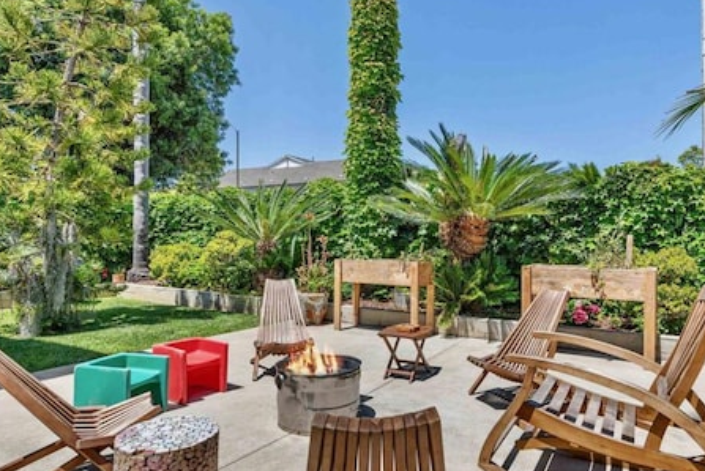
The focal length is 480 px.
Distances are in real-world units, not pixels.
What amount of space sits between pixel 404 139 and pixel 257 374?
187 inches

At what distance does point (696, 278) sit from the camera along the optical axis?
583 centimetres

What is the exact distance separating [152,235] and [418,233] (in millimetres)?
8631

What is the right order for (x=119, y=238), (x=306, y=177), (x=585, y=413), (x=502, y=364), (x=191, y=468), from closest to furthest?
(x=191, y=468)
(x=585, y=413)
(x=502, y=364)
(x=119, y=238)
(x=306, y=177)

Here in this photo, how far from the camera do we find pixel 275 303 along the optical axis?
228 inches

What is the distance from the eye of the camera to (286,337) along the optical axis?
5405 millimetres

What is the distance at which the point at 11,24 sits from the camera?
6985mm

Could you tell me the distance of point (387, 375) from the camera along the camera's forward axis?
16.3ft

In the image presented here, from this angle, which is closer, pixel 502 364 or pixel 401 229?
pixel 502 364

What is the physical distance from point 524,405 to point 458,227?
4.45 meters

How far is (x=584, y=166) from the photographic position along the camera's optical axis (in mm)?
6678

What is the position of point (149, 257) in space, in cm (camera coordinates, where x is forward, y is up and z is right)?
(1321, -59, -525)

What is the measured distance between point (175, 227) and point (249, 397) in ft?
32.4

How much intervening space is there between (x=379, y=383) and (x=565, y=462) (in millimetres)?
2158

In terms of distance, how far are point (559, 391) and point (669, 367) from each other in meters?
0.75

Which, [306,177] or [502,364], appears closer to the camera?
[502,364]

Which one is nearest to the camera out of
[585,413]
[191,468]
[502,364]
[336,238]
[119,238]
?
[191,468]

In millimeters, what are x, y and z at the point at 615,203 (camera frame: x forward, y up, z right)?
(6548, 463, 3858)

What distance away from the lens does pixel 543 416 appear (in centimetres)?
251

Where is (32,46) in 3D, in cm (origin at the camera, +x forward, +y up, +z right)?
(738, 267, -446)

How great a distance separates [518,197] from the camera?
6.78 metres

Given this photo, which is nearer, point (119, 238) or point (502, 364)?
point (502, 364)

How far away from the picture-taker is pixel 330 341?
22.7 feet
